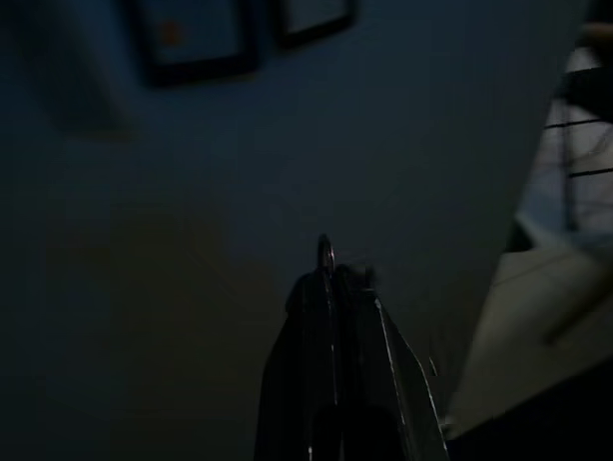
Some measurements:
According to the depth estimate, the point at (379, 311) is 3.3 in from the camera.
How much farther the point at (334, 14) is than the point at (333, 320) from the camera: 6.3 in.
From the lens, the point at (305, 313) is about 3.3 in away.
